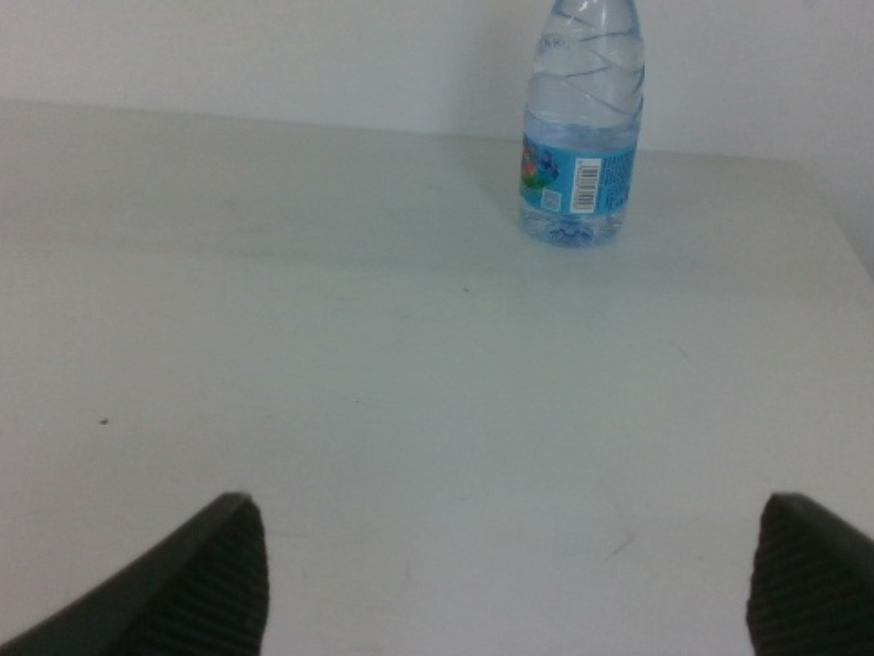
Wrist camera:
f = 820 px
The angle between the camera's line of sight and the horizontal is 33 degrees.
